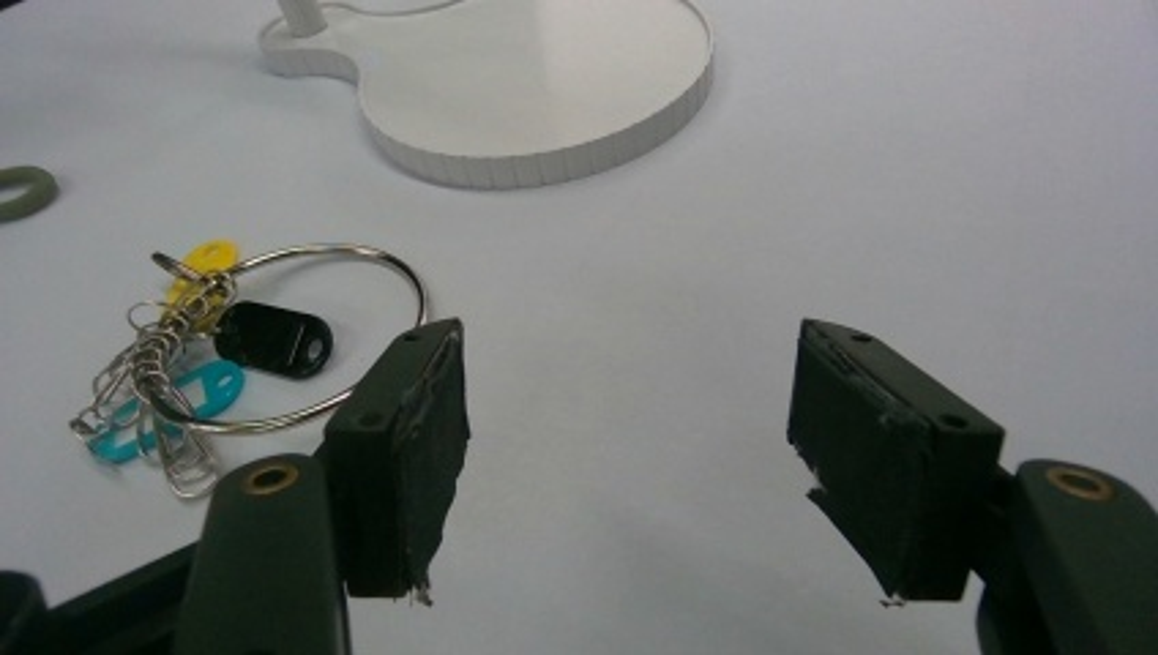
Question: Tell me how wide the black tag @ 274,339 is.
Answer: roughly 0.020m

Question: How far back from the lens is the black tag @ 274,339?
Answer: Close to 0.195m.

